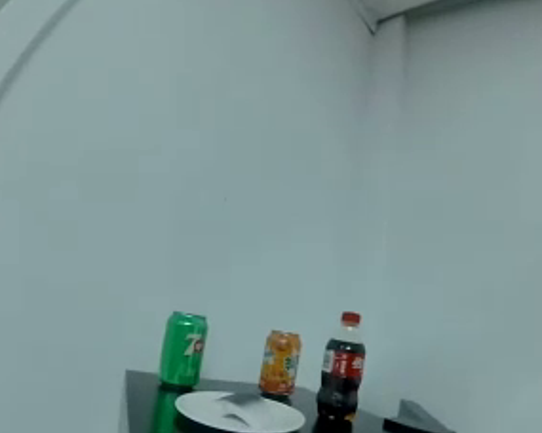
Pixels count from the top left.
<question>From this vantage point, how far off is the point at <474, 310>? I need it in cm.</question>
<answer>58.4 centimeters</answer>
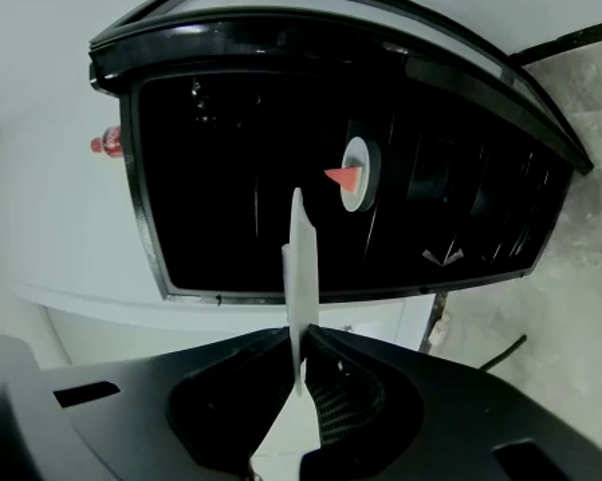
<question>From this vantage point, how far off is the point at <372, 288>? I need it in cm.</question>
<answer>35.9 centimeters</answer>
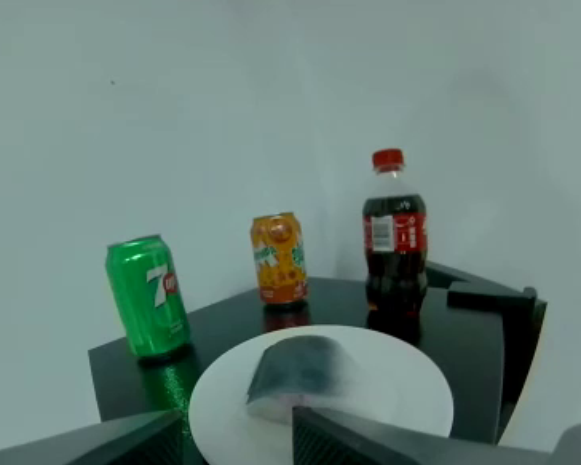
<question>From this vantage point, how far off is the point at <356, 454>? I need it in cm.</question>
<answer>4.7 centimeters</answer>
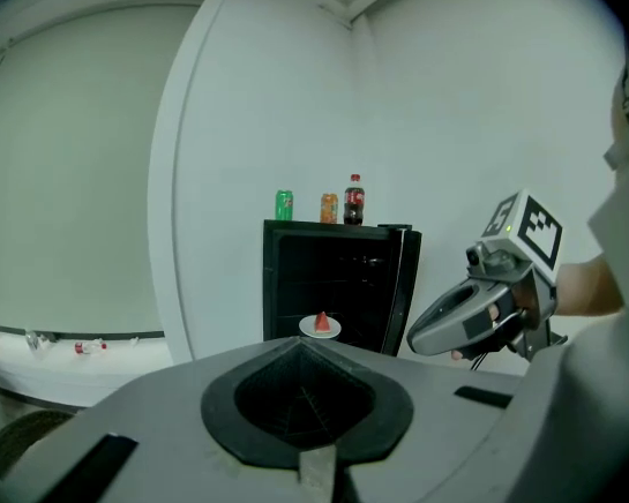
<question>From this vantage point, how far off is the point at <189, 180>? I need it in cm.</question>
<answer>53.0 centimeters</answer>
